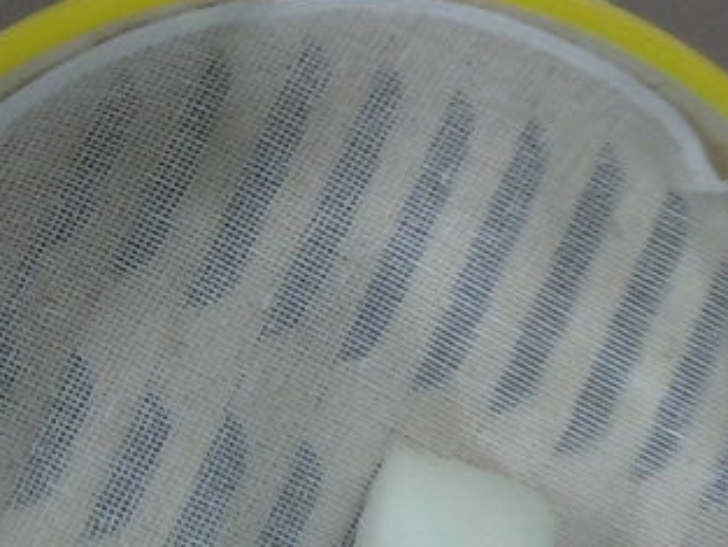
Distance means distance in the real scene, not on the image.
The distance from the spot at pixel (x=261, y=455) to the spot at pixel (x=329, y=331) is 3 centimetres.
Taking depth into account, the spot at pixel (x=112, y=178) and the spot at pixel (x=517, y=131) are 8 centimetres apart.
Measured from the camera, the spot at pixel (x=217, y=103) is 23 centimetres away.
